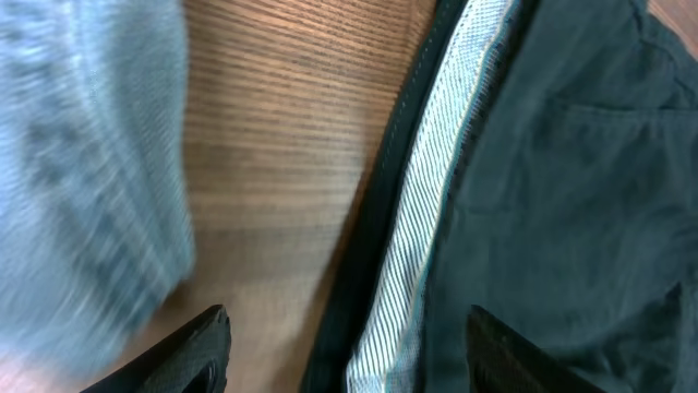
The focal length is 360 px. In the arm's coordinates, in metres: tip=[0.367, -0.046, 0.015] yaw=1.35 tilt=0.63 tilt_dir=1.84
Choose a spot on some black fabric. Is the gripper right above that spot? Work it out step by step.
Black fabric: at (565, 250)
Spot straight below the gripper: (297, 281)
Gap right in the picture ≈ 0.161 m
Gap up in the picture ≈ -0.014 m (measured in the arm's xy plane; from this camera angle, the point appears above the landing spot)
Picture right, in the arm's axes = (cos(yaw), sin(yaw)) = (cos(1.35), sin(1.35)) = (0.219, 0.976)
Picture up, in the arm's axes = (-sin(yaw), cos(yaw)) = (-0.976, 0.219)
Move = gap right × picture right + gap up × picture up = 0.161 × (0.219, 0.976) + (-0.014) × (-0.976, 0.219) = (0.049, 0.154) m
Goal = tip + move = (0.367, -0.046) + (0.049, 0.154) = (0.416, 0.108) m
Length of the move = √(0.049² + 0.154²) = 0.162 m
Lined up (within 0.02 m)? 0.162 ≥ 0.02, so no
